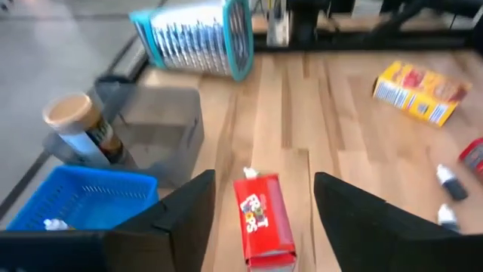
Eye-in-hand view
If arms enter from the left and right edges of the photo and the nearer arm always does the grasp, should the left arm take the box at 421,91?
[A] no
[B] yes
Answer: A
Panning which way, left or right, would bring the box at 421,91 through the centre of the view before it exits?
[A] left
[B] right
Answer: B
